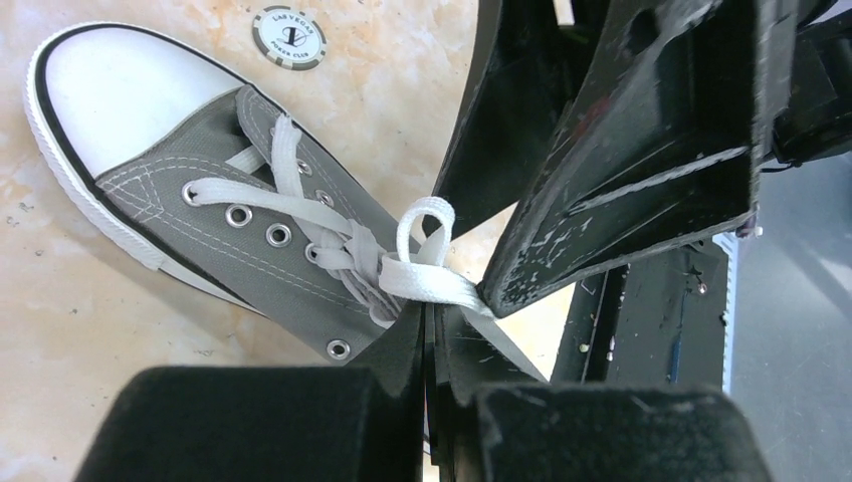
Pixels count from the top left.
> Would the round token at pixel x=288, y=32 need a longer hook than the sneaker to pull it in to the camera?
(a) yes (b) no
a
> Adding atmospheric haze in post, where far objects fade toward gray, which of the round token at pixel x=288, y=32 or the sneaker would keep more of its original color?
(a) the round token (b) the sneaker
b
